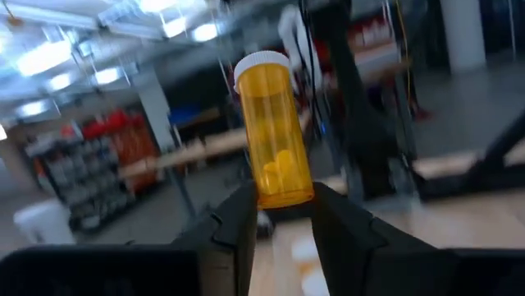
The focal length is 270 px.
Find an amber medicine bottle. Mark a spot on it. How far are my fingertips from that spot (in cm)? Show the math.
Where the fingertips would meet: pixel (289, 196), depth: about 11.0 cm
Amber medicine bottle: pixel (272, 132), depth: about 10.4 cm
Forward = object depth - fingertip depth = 10.4 - 11.0 = -0.6 cm
Right of the fingertips: about -0.7 cm
Down from the fingertips: about -2.6 cm
Straight-line distance = sqrt(forward^2 + right^2 + down^2) = sqrt((-0.6)^2 + (-0.7)^2 + (-2.6)^2) = 2.8 cm
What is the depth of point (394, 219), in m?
0.460
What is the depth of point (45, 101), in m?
4.038
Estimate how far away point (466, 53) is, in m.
4.476
